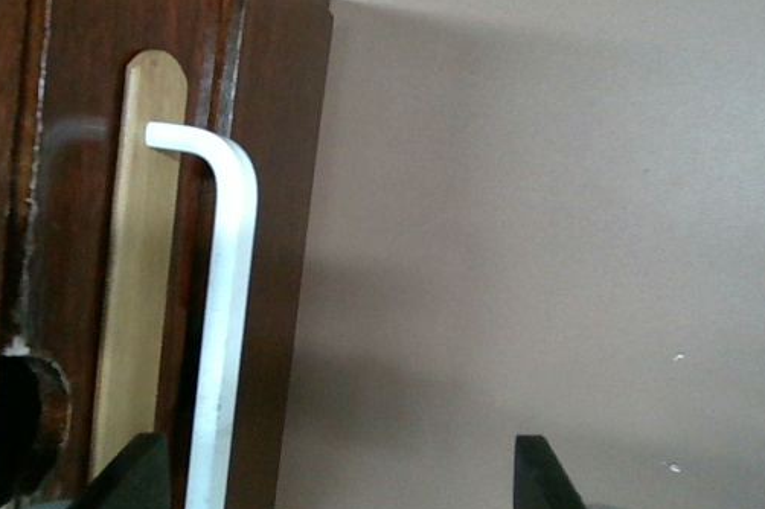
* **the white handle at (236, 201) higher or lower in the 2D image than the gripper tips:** higher
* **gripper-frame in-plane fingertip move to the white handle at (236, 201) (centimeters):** left 3.0 and up 7.3
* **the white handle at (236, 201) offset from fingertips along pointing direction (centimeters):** 1.1
